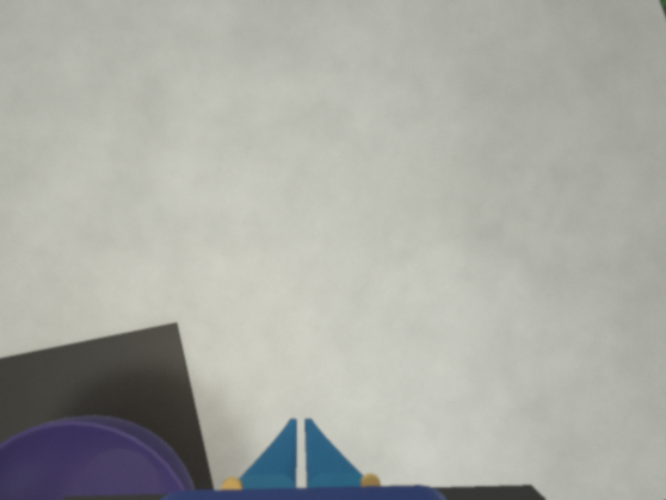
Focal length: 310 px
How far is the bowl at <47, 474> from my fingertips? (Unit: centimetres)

32.1

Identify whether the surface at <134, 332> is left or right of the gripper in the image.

left

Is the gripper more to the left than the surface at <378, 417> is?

yes

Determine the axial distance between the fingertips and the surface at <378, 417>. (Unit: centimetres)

18.1

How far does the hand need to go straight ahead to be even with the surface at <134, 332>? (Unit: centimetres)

18.4

